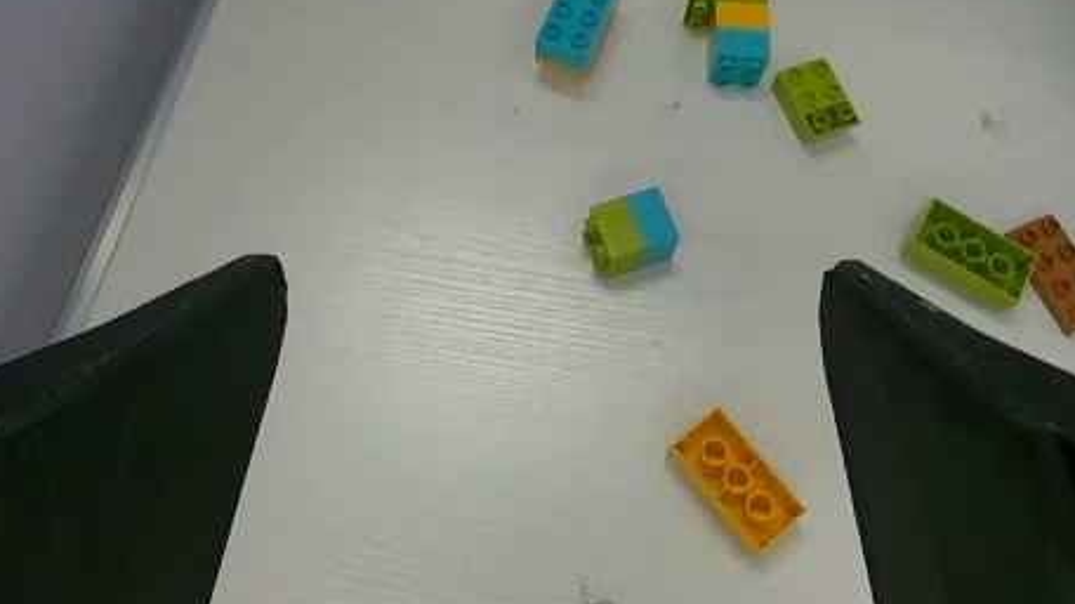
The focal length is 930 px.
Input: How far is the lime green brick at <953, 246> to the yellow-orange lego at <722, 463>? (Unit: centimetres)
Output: ~17.5 cm
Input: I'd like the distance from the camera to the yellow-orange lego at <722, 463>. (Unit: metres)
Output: ~0.437 m
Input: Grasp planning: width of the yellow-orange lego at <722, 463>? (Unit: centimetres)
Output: ~3.0 cm
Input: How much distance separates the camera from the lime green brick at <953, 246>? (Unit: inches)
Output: ~19.4 in
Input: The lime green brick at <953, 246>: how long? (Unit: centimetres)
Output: ~6.4 cm
